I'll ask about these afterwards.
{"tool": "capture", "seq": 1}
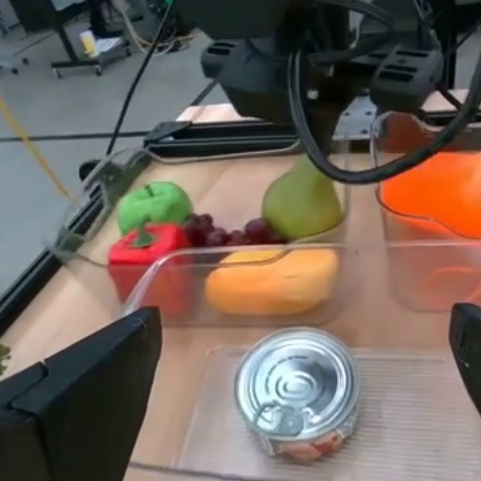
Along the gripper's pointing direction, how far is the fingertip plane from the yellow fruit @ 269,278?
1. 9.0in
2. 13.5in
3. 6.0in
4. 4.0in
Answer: 1
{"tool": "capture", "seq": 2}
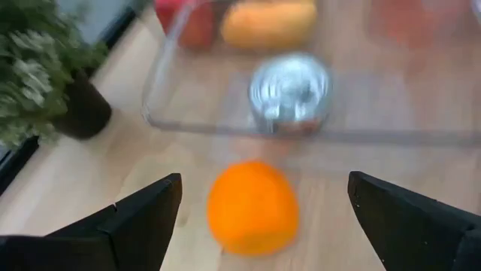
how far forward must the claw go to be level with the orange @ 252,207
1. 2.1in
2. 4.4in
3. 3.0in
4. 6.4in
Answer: 1
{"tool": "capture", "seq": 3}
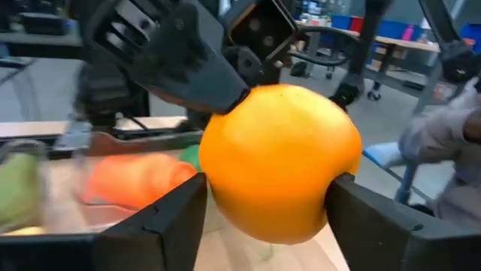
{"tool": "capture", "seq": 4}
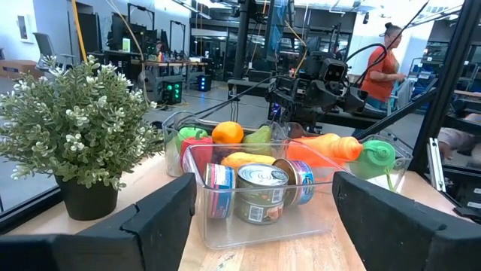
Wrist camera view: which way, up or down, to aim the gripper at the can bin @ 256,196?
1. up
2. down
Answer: 2
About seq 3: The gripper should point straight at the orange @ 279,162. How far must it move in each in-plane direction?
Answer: Right: 0.2in, up: 0.6in
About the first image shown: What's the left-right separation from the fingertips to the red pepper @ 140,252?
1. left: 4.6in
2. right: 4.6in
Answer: 1
